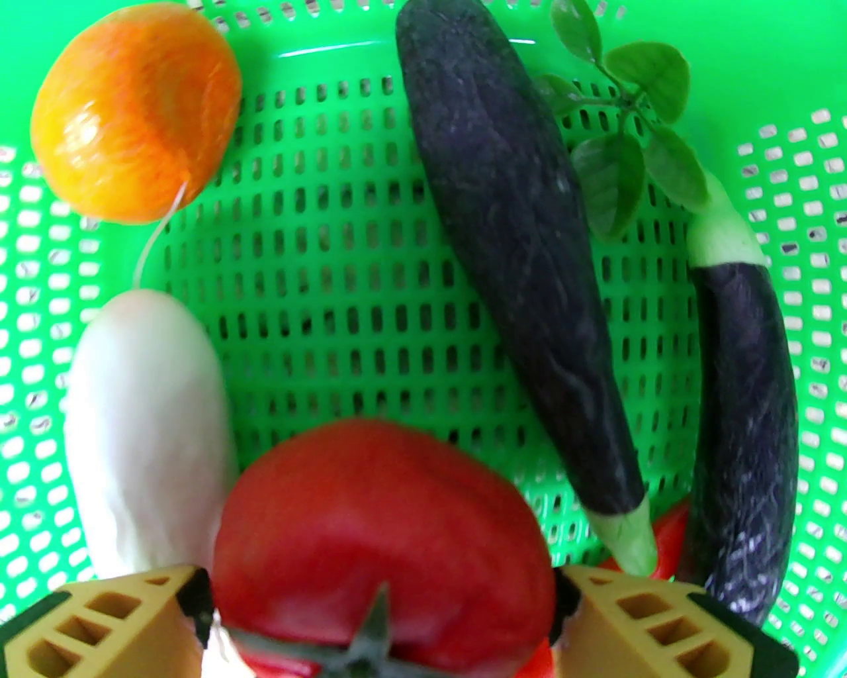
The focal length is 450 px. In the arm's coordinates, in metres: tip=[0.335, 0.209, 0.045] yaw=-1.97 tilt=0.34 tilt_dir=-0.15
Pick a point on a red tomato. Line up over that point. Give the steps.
Red tomato: pixel (384, 517)
Spot straight below the gripper: (392, 564)
Offset right in the image ≈ 0.001 m
Offset up in the image ≈ 0.024 m
Image right, in the arm's axes = (cos(yaw), sin(yaw)) = (cos(-1.97), sin(-1.97)) = (-0.389, -0.921)
Image up, in the arm's axes = (-sin(yaw), cos(yaw)) = (0.921, -0.389)
Move = offset right × image right + offset up × image up = 0.001 × (-0.389, -0.921) + 0.024 × (0.921, -0.389) = (0.022, -0.010) m
New position = tip + move = (0.335, 0.209) + (0.022, -0.010) = (0.357, 0.199) m
Distance to move = √(0.022² + (-0.010)²) = 0.024 m
Lined up before the move (within 0.02 m)? 0.024 ≥ 0.02, so no
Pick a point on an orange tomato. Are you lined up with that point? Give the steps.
Orange tomato: pixel (136, 109)
Spot straight below the gripper: (392, 564)
Offset right in the image ≈ -0.058 m
Offset up in the image ≈ 0.105 m
Image right, in the arm's axes = (cos(yaw), sin(yaw)) = (cos(-1.97), sin(-1.97)) = (-0.389, -0.921)
Image up, in the arm's axes = (-sin(yaw), cos(yaw)) = (0.921, -0.389)
Move = offset right × image right + offset up × image up = -0.058 × (-0.389, -0.921) + 0.105 × (0.921, -0.389) = (0.119, 0.013) m
New position = tip + move = (0.335, 0.209) + (0.119, 0.013) = (0.454, 0.222) m
Distance to move = √(0.119² + 0.013²) = 0.120 m
Lined up (within 0.02 m)? 0.120 ≥ 0.02, so no
